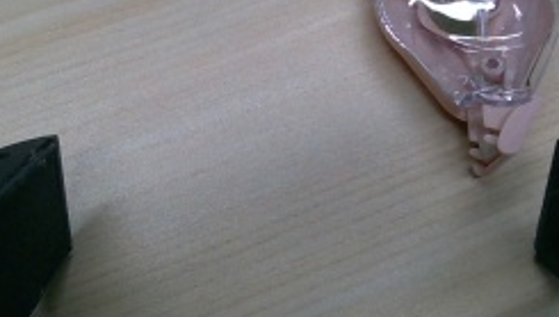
<question>Compute the depth of the surface at <85, 137> in camera coordinates. Use m. Number only.</question>
<answer>0.109</answer>
<question>Using depth, how far is the surface at <258, 183> from the surface at <432, 3>? Use m. Number only.</question>
<answer>0.060</answer>
<question>Is the surface at <188, 39> farther from the camera than the surface at <99, 283>, or is it the other way around?</question>
<answer>surface at <188, 39></answer>
<question>Depth to the surface at <432, 3>, please. Use m. Number only.</question>
<answer>0.117</answer>
<question>How far does the surface at <258, 183> lie from the point of view of this shot? Use m. Number only.</question>
<answer>0.106</answer>
